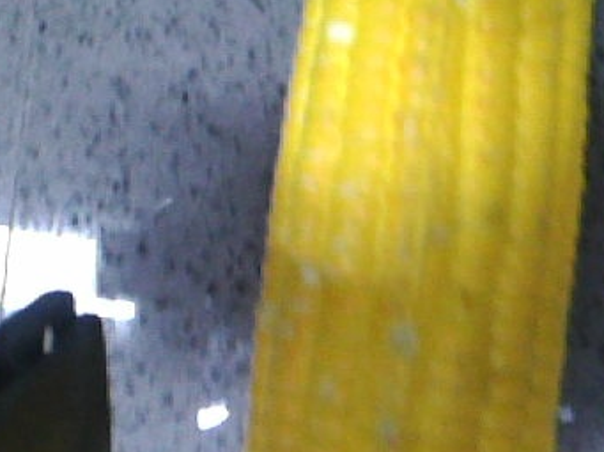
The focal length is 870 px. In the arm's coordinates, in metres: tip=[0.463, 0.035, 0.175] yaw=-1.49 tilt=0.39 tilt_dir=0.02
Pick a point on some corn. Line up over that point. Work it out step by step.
Corn: at (420, 252)
Spot straight below the gripper: (390, 333)
Offset right in the picture ~ 0.005 m
Offset up in the picture ~ 0.011 m
Picture right, in the arm's axes = (cos(yaw), sin(yaw)) = (cos(-1.49), sin(-1.49)) = (0.081, -0.997)
Picture up, in the arm's axes = (-sin(yaw), cos(yaw)) = (0.997, 0.081)
Move = offset right * picture right + offset up * picture up = 0.005 * (0.081, -0.997) + 0.011 * (0.997, 0.081) = (0.011, -0.004) m
Goal = tip + move = (0.463, 0.035) + (0.011, -0.004) = (0.474, 0.031) m
Distance to move = sqrt(0.011**2 + (-0.004)**2) = 0.012 m
Already lined up (within 0.02 m)? 0.012 < 0.02, so yes
